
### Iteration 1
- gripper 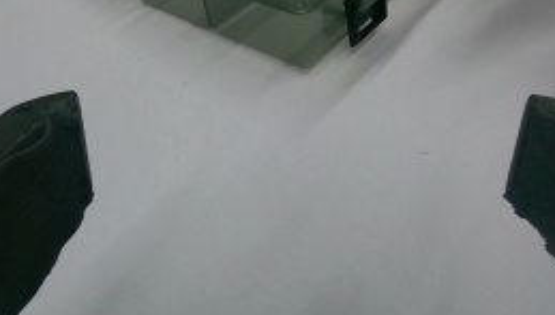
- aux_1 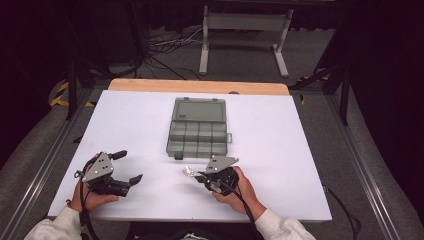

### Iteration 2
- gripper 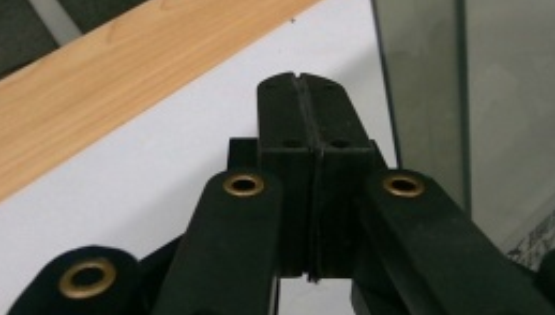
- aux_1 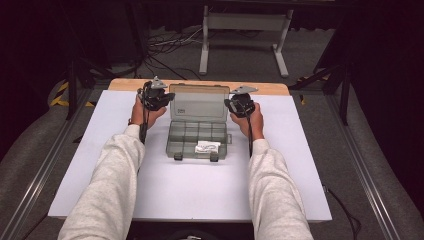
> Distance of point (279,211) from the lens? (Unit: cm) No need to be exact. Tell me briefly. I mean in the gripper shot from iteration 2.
It's roughly 7 centimetres from the lens.
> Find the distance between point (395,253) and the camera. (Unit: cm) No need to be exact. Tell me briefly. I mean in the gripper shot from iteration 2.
About 7 centimetres from the camera.
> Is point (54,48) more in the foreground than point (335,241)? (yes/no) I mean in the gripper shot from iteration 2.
no
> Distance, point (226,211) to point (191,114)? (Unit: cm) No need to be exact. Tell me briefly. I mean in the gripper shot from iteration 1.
That's roughly 6 centimetres.
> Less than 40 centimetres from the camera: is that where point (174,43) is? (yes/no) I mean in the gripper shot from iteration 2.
yes
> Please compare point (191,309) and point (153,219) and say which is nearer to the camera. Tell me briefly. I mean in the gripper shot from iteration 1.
Pretty sure it's point (191,309).
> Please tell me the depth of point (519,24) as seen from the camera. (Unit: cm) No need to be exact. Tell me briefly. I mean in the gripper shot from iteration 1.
The camera is 22 centimetres from point (519,24).
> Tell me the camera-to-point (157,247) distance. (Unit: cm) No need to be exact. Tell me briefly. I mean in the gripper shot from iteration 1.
Looks like 16 centimetres.
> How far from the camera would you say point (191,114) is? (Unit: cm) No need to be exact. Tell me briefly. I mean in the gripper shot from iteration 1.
The camera is 20 centimetres from point (191,114).
